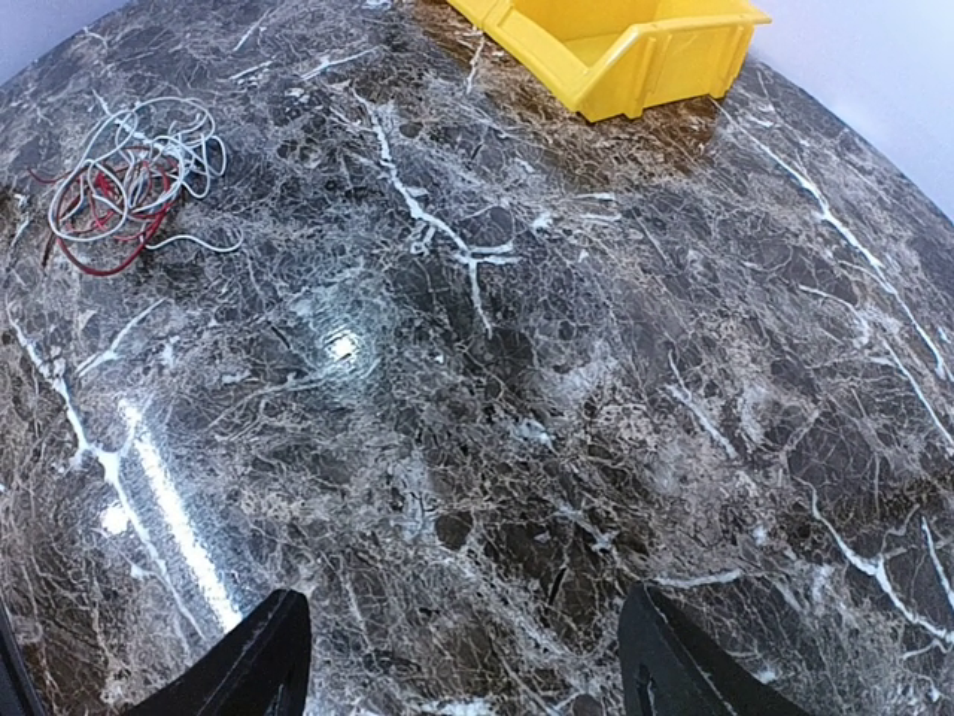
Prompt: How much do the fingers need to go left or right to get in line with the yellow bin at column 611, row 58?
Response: Right 8.6 cm

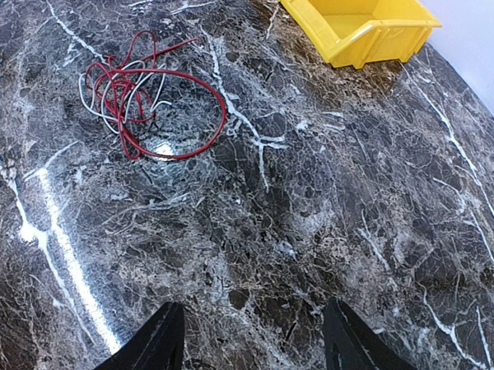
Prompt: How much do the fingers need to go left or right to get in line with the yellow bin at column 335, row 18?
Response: Right 11.6 cm

